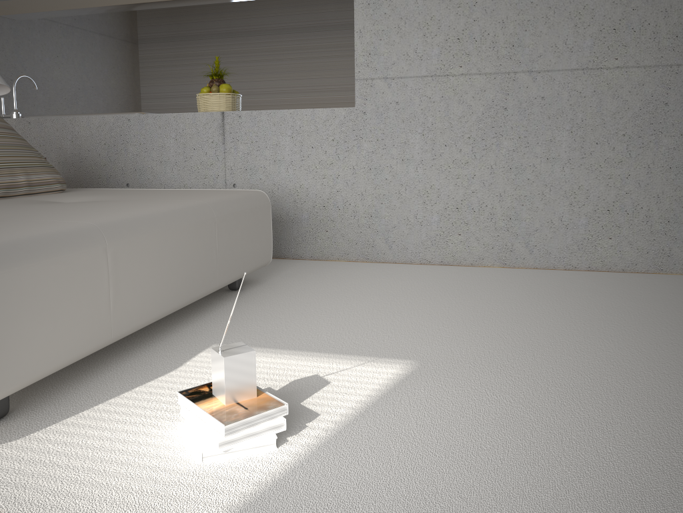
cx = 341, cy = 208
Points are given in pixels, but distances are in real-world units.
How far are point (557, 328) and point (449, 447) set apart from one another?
1131 mm

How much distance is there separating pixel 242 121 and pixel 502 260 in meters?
1.95

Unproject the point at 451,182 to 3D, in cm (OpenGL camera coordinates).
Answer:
(69, 17, -370)

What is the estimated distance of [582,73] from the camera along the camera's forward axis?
343 cm

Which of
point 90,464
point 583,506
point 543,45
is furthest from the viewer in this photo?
point 543,45

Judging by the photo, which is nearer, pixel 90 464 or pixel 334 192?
pixel 90 464

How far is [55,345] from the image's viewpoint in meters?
1.76

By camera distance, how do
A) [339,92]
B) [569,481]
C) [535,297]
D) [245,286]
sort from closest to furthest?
1. [569,481]
2. [535,297]
3. [245,286]
4. [339,92]

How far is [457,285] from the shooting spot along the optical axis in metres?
3.21

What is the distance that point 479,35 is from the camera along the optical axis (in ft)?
11.7

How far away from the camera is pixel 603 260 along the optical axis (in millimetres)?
3510

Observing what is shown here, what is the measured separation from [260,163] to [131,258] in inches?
78.2

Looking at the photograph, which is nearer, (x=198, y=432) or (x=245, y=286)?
(x=198, y=432)

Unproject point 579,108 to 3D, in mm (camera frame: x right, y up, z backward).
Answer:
(1394, 590, -3456)

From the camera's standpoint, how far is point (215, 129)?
161 inches

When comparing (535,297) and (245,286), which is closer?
(535,297)

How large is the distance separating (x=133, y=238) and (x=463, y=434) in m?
1.31

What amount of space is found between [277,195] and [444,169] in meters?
1.14

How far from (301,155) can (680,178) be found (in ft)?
7.48

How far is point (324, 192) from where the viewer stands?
3.93 metres

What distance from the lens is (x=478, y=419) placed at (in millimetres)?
1643

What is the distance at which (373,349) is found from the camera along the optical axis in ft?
7.27

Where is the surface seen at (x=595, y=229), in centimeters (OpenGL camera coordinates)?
(151, -12, -350)
